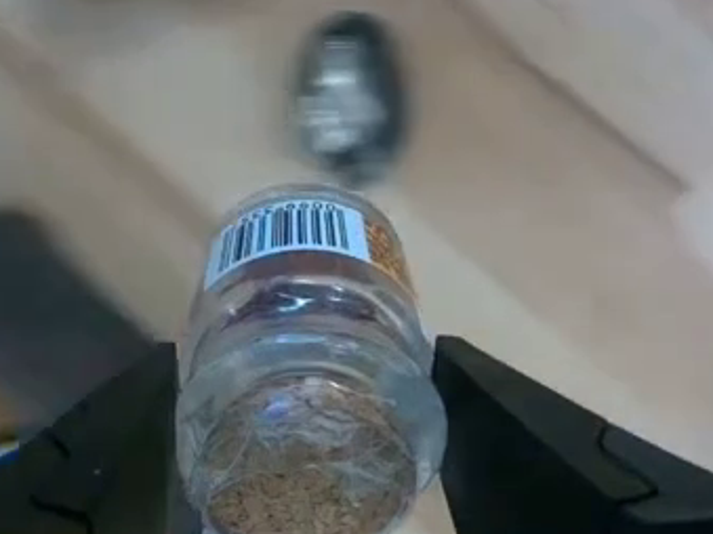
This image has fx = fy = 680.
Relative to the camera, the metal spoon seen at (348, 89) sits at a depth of 8 inches.
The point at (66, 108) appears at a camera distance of 9 inches.
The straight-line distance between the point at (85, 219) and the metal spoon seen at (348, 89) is 4 inches.
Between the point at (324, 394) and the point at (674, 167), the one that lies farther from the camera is the point at (674, 167).
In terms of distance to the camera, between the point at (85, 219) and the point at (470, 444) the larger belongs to the point at (85, 219).
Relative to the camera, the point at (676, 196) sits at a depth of 8 inches.
